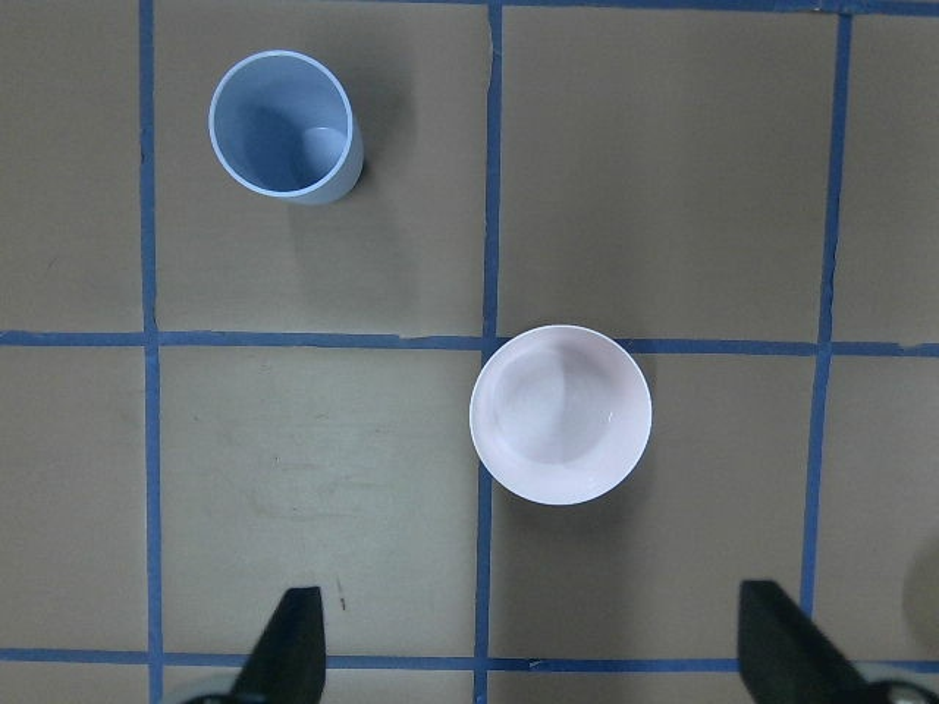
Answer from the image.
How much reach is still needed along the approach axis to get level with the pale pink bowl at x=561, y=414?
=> ~13.2 inches
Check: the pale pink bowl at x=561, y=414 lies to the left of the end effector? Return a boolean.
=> False
